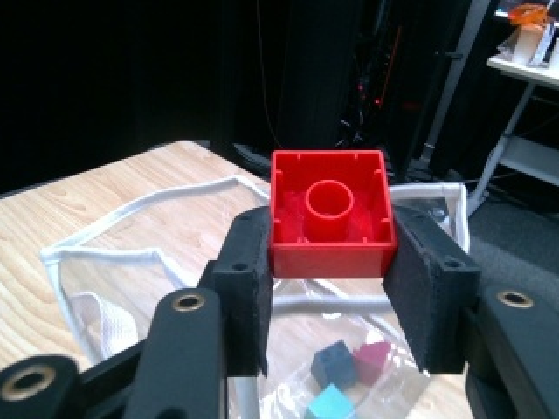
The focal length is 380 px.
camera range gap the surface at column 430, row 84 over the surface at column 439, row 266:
143 cm.
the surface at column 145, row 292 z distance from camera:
27 cm.
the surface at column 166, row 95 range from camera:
156 cm.
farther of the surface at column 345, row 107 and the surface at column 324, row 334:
The surface at column 345, row 107.
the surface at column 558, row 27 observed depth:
137 cm.
